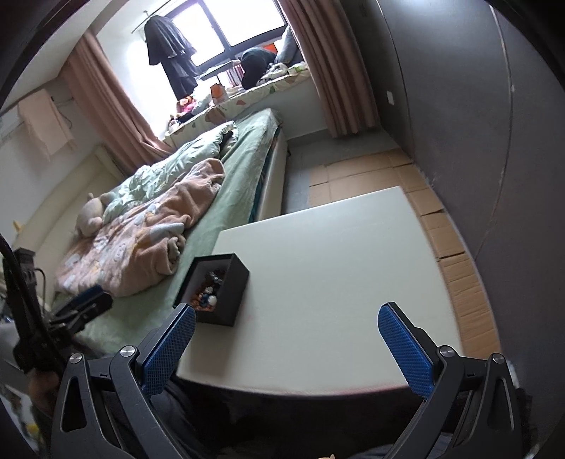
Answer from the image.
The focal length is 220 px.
<question>What depth does the camera see pixel <252, 277> at (inches)? Digits only.</question>
<answer>16.0</answer>
<question>For this image, determine the depth of pixel <316, 75>. Use inches. Digits only.</question>
<answer>47.8</answer>
<question>what depth is pixel <269, 209> at
Use inches. Digits only.</question>
<answer>37.7</answer>
<question>Which object lies further away from the lens, pixel <313, 147> or pixel <325, 427>?</question>
<answer>pixel <313, 147></answer>
<question>Find the distance between pixel <252, 277> and pixel <325, 427>. Use inches. Digits only.</question>
<answer>20.3</answer>
<question>Which one is closer to the lens, pixel <285, 195> or pixel <259, 319>, in this image?</question>
<answer>pixel <259, 319></answer>
<question>need distance pixel <316, 75> to pixel <269, 209>
Use inches. Digits only.</question>
<answer>44.3</answer>
<question>How far do you reckon pixel <285, 195> is from pixel <259, 319> (inches)? Digits only.</question>
<answer>44.9</answer>
